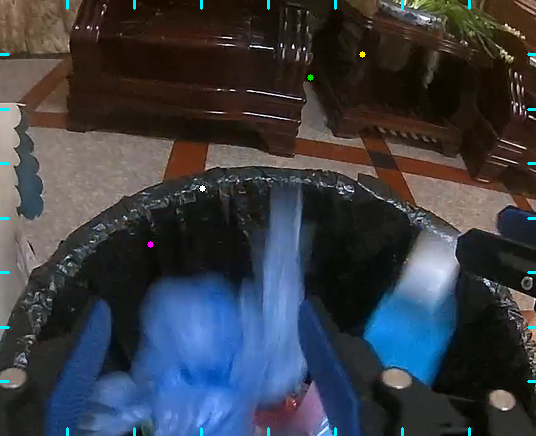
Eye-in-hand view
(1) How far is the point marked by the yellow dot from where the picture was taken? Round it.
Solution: About 1.3 meters
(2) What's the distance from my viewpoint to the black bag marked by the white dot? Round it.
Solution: About 0.3 meters
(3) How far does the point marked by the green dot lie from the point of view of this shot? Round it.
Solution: About 1.8 meters
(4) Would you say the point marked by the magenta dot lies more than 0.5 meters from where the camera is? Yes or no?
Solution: No
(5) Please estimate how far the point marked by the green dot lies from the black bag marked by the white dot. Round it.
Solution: About 1.7 meters
